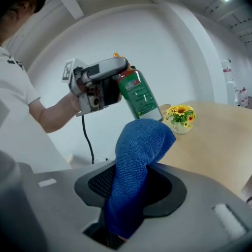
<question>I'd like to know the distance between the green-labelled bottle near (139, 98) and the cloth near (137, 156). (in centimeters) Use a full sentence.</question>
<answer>The vector from the green-labelled bottle near (139, 98) to the cloth near (137, 156) has a length of 9.2 centimeters.</answer>
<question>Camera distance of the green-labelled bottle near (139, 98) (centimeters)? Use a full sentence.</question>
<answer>The green-labelled bottle near (139, 98) appears at a camera distance of 12.0 centimeters.</answer>
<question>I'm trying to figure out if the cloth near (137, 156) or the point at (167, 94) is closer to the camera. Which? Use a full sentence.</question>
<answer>In this photo, of the cloth near (137, 156) and the point at (167, 94), the one closer to the camera is the cloth near (137, 156).</answer>
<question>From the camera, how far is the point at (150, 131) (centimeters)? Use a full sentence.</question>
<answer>From the viewpoint of this photo, the point at (150, 131) is 9.8 centimeters away.</answer>
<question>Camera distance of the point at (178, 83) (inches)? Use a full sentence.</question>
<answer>The point at (178, 83) is at a depth of 30.9 inches.</answer>
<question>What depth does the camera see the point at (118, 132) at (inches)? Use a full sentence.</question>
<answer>Relative to the camera, the point at (118, 132) sits at a depth of 38.4 inches.</answer>
